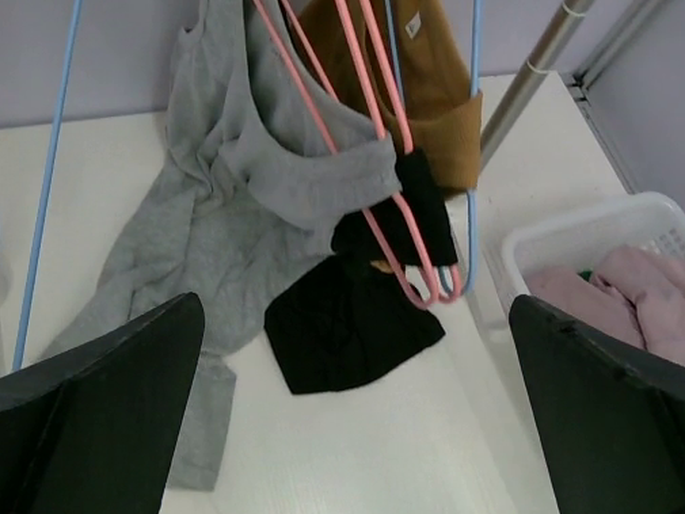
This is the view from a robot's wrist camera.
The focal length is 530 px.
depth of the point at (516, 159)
741mm
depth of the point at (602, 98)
856mm
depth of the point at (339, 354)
562mm
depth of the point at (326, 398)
549mm
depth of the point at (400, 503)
520mm
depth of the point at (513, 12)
685mm
